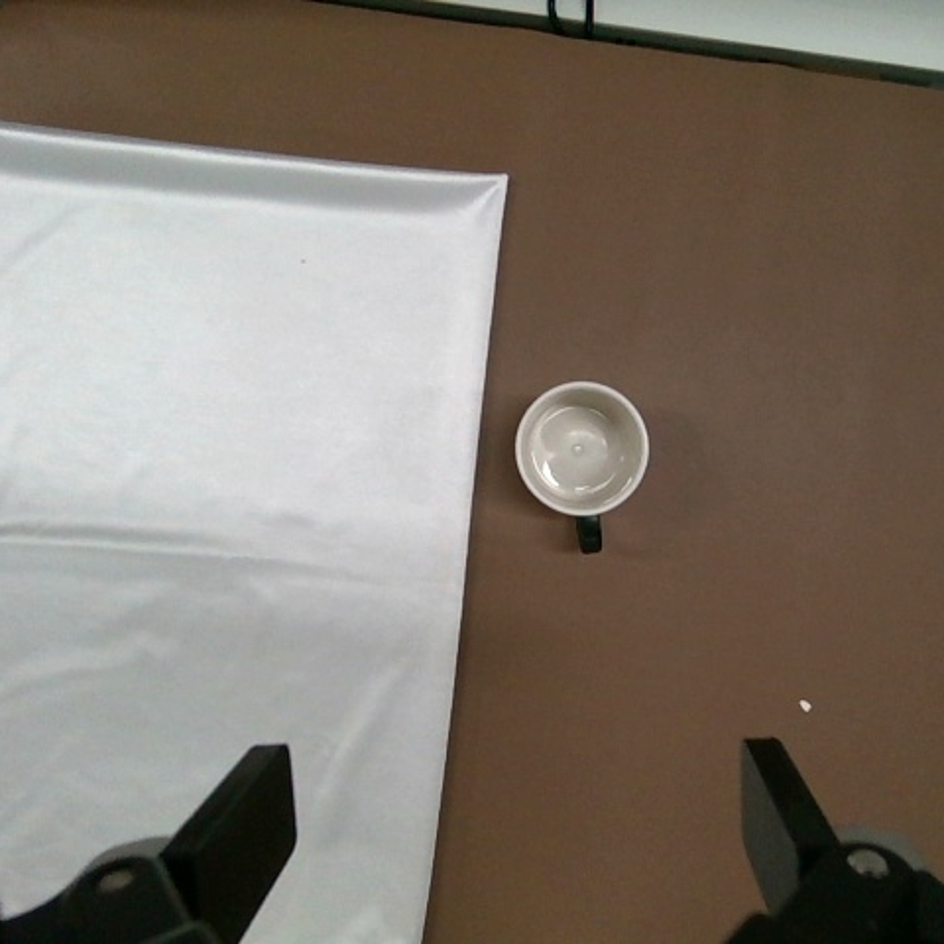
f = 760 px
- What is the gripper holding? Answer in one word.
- Nothing
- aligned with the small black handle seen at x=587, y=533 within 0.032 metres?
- no
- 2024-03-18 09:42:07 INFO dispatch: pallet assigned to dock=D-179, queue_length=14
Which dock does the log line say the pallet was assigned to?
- D-179
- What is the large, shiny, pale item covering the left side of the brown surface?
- A cloth
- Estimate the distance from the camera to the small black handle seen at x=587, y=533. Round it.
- 0.61 metres
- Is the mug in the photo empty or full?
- Empty
